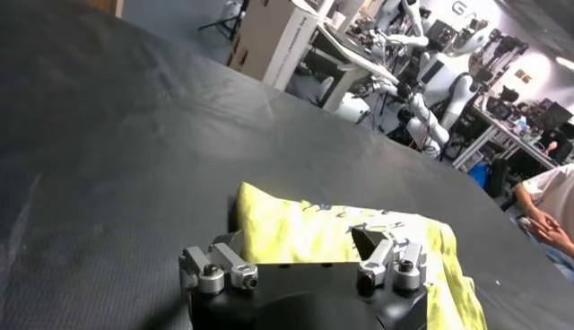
**Estimate depth: the shirt at column 332, row 233. Use inches.**
11.3

**Where along the depth axis is pixel column 537, row 264, counting from the camera in inches?**
23.8

**For this image, determine the depth of pixel column 180, row 31. Use inches.**
109.9

**the camera and pixel column 134, row 143 more than 20 inches apart? Reply YES or NO.**
NO

**How far does pixel column 323, row 212 lie from the point of view of this shot in inches?**
12.3

**If I'm looking through this camera, how far away is pixel column 517, row 284 in inches?**
19.4

**Assess if pixel column 322, row 62 is at a larger distance from the camera than pixel column 59, row 316. Reply YES or NO.**
YES

